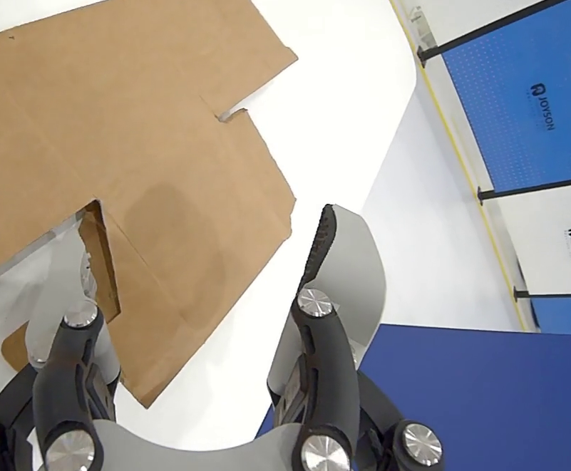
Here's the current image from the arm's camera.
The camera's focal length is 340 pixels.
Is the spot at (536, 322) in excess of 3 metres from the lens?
yes
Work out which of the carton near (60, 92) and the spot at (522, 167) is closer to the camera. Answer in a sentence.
Comparing how far the carton near (60, 92) and the spot at (522, 167) are from the camera, the nearer is the carton near (60, 92).
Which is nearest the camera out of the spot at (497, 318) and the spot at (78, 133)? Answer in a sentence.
In this photo, of the spot at (497, 318) and the spot at (78, 133), the one closer to the camera is the spot at (78, 133).
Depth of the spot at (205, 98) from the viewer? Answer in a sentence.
Relative to the camera, the spot at (205, 98) sits at a depth of 0.20 metres.
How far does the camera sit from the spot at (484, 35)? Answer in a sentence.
The spot at (484, 35) sits 2.50 metres from the camera.
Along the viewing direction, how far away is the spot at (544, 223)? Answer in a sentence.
The distance from the camera to the spot at (544, 223) is 3.53 metres.
